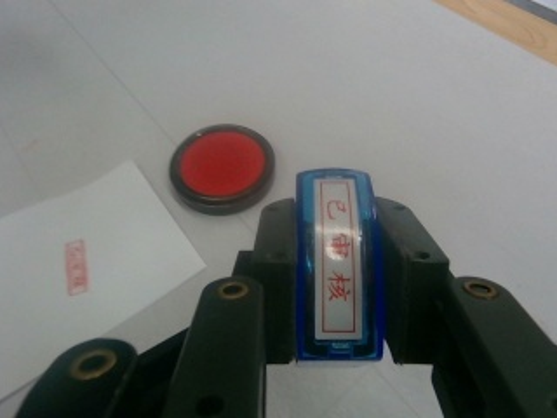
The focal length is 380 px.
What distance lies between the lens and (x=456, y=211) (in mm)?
237

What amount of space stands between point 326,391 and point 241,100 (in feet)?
0.72

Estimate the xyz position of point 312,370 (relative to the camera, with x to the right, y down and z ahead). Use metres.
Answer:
(0.017, 0.081, 0.189)

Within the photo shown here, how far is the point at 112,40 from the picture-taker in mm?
351

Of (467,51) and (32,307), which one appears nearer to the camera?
(32,307)

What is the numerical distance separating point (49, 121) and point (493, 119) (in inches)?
13.39

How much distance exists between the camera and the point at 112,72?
32.7cm

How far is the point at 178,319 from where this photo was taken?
20.7 centimetres

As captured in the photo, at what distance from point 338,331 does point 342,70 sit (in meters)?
0.28

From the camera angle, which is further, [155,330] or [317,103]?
[317,103]

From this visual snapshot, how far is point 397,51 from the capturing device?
33.2cm

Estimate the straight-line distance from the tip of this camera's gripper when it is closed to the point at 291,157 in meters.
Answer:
0.16

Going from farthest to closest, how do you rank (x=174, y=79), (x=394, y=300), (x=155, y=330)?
(x=174, y=79)
(x=155, y=330)
(x=394, y=300)

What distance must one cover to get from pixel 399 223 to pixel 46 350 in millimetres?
199

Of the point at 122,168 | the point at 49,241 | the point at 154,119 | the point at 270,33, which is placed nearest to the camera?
the point at 49,241

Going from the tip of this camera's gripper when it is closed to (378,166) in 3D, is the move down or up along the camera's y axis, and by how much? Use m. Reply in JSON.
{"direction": "up", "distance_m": 0.036}

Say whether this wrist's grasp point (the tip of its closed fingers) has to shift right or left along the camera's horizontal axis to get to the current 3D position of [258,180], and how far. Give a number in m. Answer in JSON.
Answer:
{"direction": "left", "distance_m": 0.027}

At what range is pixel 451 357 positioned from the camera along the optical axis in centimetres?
6.7

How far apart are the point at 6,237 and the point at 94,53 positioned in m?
0.19

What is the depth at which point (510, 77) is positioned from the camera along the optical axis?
0.31m

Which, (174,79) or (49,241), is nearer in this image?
(49,241)

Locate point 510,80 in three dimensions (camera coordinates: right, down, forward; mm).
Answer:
(195, -108, 305)

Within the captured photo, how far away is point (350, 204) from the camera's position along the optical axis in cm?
8.9

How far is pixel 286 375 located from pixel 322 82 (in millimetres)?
226

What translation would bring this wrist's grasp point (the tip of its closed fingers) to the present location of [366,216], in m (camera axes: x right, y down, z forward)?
(0.006, -0.005, -0.025)

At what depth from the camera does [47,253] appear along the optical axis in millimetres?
232

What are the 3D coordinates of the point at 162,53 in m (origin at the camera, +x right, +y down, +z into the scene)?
(-0.102, -0.138, 0.339)
